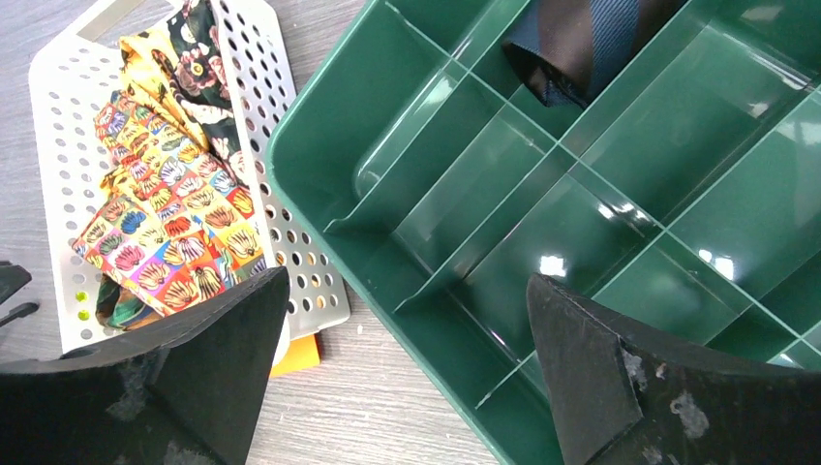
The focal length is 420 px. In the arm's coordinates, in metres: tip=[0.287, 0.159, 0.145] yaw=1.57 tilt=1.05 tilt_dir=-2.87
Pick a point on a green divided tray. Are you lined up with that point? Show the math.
Green divided tray: at (460, 188)
Going straight down, the gripper lands at: (495, 280)
Error right in the image ≈ -0.022 m
Error up in the image ≈ 0.062 m
Image right, in the arm's axes = (cos(yaw), sin(yaw)) = (cos(1.57), sin(1.57)) = (0.001, 1.000)
Image up, in the arm's axes = (-sin(yaw), cos(yaw)) = (-1.000, 0.001)
Move = error right * image right + error up * image up = -0.022 * (0.001, 1.000) + 0.062 * (-1.000, 0.001) = (-0.062, -0.022) m
Goal = tip + move = (0.287, 0.159) + (-0.062, -0.022) = (0.225, 0.137) m
Distance to move = sqrt((-0.062)^2 + (-0.022)^2) = 0.066 m
Lined up (within 0.02 m)? 0.066 >= 0.02, so no
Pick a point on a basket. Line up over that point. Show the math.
Basket: at (76, 65)
Going straight down, the gripper lands at: (495, 280)
Error right in the image ≈ -0.331 m
Error up in the image ≈ 0.176 m
Image right, in the arm's axes = (cos(yaw), sin(yaw)) = (cos(1.57), sin(1.57)) = (0.001, 1.000)
Image up, in the arm's axes = (-sin(yaw), cos(yaw)) = (-1.000, 0.001)
Move = error right * image right + error up * image up = -0.331 * (0.001, 1.000) + 0.176 * (-1.000, 0.001) = (-0.176, -0.331) m
Goal = tip + move = (0.287, 0.159) + (-0.176, -0.331) = (0.111, -0.172) m
Distance to move = sqrt((-0.176)^2 + (-0.331)^2) = 0.375 m
Lined up to begin with (within 0.02 m)? 0.375 >= 0.02, so no
